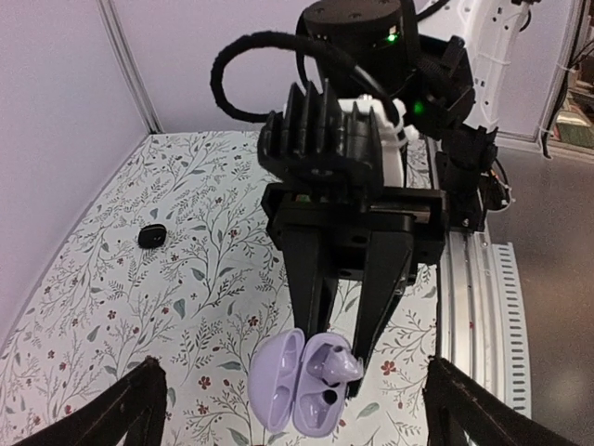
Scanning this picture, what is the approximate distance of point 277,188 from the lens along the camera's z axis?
172 mm

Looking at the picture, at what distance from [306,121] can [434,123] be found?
0.572 feet

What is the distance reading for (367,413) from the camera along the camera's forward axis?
0.31 metres

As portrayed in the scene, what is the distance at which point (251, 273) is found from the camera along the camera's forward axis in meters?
0.46

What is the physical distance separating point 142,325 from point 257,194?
0.30 meters

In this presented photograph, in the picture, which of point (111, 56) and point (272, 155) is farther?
point (111, 56)

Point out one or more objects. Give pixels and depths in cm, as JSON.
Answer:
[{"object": "earbud", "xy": [339, 367], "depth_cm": 12.1}, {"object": "case", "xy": [297, 381], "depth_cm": 12.3}]

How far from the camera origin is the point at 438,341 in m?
0.35

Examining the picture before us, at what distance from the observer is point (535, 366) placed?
0.29 metres

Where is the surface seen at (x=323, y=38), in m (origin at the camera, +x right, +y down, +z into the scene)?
(0.016, -0.098, 0.153)

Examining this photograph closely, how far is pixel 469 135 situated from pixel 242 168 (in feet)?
1.39

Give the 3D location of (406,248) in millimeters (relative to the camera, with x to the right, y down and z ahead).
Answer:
(51, 13, 137)

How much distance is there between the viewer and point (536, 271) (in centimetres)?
38.2

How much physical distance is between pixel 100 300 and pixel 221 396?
0.27m

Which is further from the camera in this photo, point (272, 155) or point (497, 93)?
point (497, 93)

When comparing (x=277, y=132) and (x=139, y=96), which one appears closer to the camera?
(x=277, y=132)

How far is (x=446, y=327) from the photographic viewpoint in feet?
1.18

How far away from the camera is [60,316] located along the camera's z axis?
43.4cm
